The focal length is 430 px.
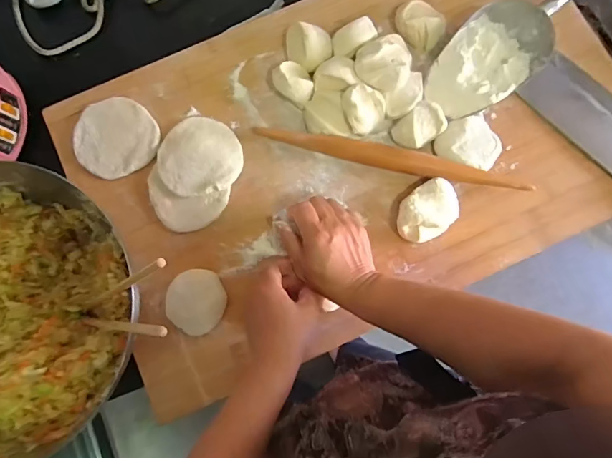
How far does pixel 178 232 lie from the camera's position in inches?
19.10

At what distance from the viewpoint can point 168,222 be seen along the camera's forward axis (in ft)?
1.578

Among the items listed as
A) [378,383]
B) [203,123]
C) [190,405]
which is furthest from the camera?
[203,123]

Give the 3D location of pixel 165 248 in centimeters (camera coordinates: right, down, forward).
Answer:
(-16.2, 2.2, 48.2)

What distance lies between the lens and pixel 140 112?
0.495 m

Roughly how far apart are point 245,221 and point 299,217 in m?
0.080

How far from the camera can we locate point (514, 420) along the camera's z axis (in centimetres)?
25.3

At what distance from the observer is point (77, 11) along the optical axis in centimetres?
55.4

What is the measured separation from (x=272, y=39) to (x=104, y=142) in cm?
24.0

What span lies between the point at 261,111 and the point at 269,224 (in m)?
0.138

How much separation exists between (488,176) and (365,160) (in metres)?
0.139

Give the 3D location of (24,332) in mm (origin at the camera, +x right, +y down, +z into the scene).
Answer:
(-290, 106, 418)

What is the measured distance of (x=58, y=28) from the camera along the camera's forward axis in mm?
538

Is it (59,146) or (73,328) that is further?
(59,146)

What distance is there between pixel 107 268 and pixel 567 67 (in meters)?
0.569

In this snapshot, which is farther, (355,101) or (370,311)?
(355,101)

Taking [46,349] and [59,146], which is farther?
[59,146]

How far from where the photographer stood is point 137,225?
0.479 meters

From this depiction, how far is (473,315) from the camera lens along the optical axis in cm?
37.6

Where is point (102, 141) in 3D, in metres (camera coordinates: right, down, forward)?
(-0.243, -0.104, 0.487)

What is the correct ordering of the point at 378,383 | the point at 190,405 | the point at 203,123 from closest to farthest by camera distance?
the point at 378,383 → the point at 190,405 → the point at 203,123

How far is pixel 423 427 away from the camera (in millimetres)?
267

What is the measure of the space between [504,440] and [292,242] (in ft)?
0.875
